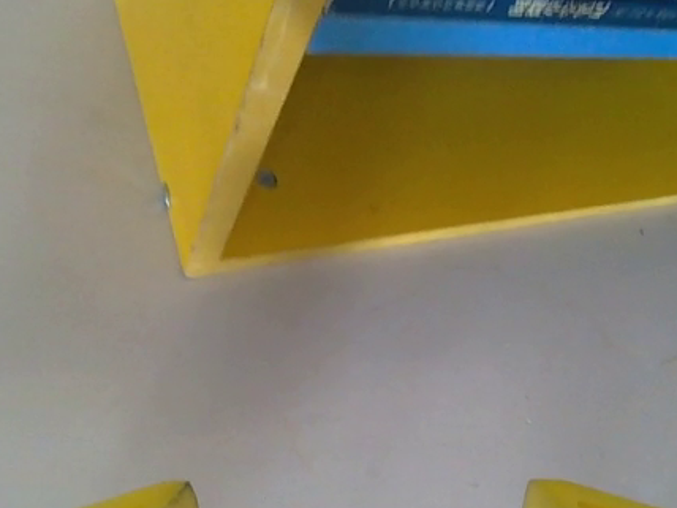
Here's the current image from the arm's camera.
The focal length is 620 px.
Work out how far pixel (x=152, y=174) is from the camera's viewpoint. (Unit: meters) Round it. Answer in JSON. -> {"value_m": 0.28}
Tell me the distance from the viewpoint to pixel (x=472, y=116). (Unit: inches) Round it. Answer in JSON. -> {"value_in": 14}
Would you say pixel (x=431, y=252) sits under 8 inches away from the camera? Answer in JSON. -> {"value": false}
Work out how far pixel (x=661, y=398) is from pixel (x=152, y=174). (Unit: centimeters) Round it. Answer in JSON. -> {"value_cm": 28}
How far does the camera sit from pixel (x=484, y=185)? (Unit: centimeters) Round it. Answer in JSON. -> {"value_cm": 33}
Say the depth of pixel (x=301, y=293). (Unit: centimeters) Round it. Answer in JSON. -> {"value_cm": 27}
